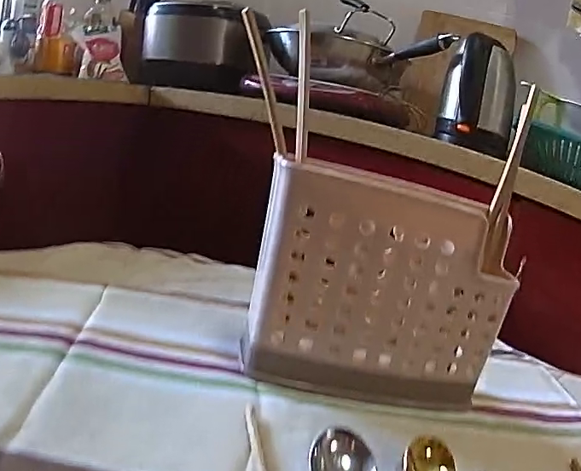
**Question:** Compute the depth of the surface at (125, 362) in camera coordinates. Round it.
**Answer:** It's 32 cm away.

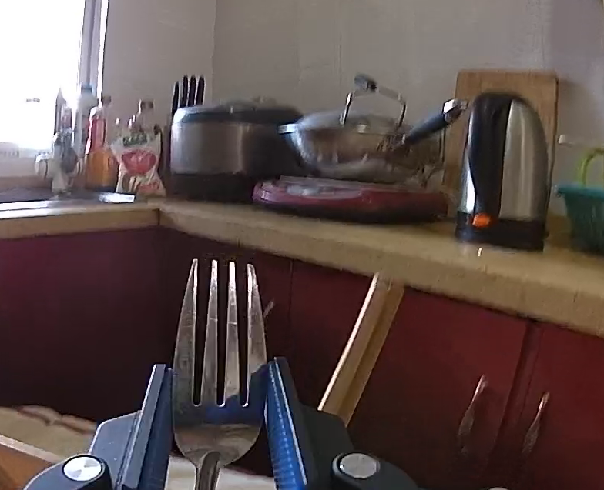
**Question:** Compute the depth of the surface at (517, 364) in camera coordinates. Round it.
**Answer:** It's 47 cm away.

